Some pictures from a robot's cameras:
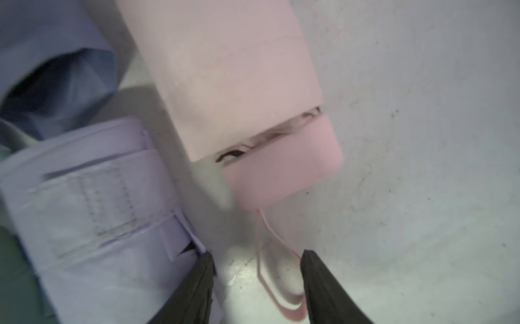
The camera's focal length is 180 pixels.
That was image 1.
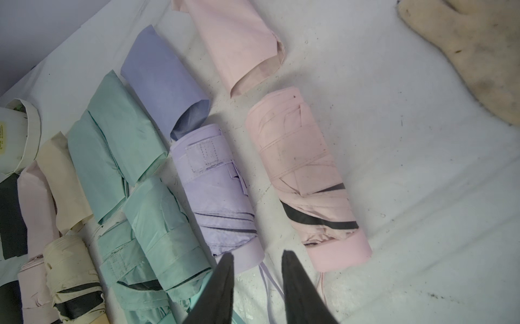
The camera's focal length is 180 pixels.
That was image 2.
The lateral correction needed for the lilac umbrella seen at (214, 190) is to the left.
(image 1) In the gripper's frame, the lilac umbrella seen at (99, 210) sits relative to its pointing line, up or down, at 35 mm up.
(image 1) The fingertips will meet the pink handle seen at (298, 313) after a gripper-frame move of 24 mm right, 36 mm down and 4 mm back.
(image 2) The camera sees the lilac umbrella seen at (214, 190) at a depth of 199 mm.
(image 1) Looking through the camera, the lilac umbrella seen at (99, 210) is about 77 mm away.
